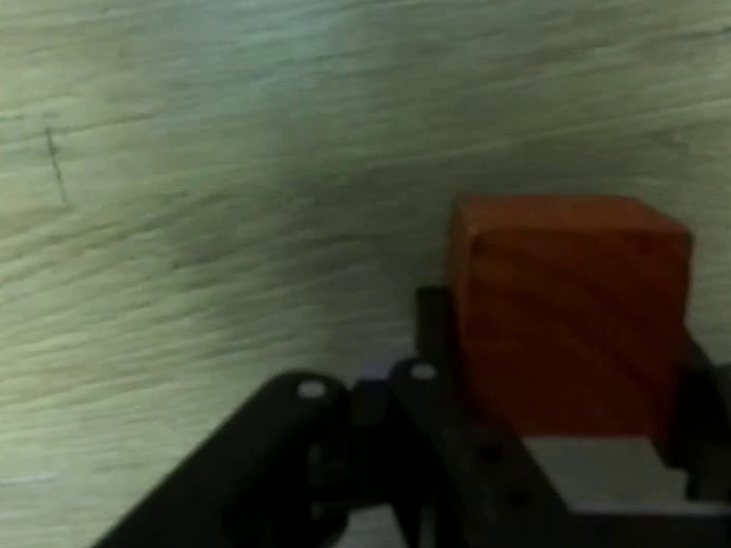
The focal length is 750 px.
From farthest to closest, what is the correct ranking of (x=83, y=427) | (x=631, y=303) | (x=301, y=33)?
(x=83, y=427) → (x=301, y=33) → (x=631, y=303)

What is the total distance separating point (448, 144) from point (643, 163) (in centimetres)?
4.6

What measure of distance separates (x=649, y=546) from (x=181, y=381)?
12.8cm

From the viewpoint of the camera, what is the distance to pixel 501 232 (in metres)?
0.134

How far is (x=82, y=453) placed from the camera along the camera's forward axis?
7.63 inches

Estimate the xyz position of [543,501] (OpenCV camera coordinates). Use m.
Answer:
(0.021, 0.027, 0.088)

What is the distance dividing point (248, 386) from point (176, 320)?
2.4cm

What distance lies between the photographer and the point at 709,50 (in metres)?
0.169

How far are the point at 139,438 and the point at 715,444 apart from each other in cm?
13.6

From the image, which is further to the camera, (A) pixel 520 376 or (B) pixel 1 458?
(B) pixel 1 458

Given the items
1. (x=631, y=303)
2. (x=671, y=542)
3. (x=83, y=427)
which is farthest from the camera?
(x=83, y=427)

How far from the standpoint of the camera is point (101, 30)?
0.168m

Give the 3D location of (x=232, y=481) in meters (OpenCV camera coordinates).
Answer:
(-0.017, 0.027, 0.097)

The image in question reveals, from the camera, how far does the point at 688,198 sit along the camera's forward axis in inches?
7.01

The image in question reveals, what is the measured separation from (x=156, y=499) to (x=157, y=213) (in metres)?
0.096

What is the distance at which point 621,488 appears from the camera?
19.5 cm

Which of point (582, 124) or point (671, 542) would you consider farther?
point (582, 124)

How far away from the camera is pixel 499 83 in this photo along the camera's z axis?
6.72 inches

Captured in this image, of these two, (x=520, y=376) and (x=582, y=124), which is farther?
(x=582, y=124)

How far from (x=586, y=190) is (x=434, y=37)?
51 millimetres

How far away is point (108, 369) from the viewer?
188 millimetres

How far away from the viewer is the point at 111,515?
19.8cm

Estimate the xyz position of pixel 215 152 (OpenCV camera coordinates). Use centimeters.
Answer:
(-3.5, -2.8, 17.5)
